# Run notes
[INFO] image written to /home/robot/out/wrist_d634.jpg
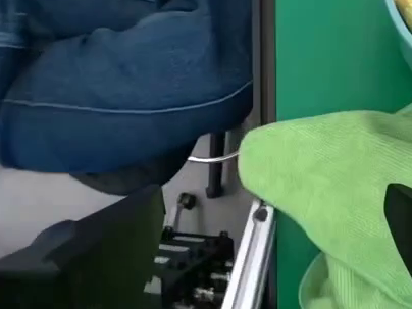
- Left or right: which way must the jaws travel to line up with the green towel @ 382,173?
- Right
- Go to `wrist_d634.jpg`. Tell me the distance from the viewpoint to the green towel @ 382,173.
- About 8.2 inches
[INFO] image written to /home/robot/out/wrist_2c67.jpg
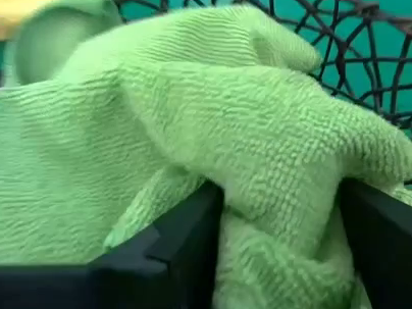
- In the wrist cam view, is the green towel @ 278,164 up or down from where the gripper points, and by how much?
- 0.9 inches up
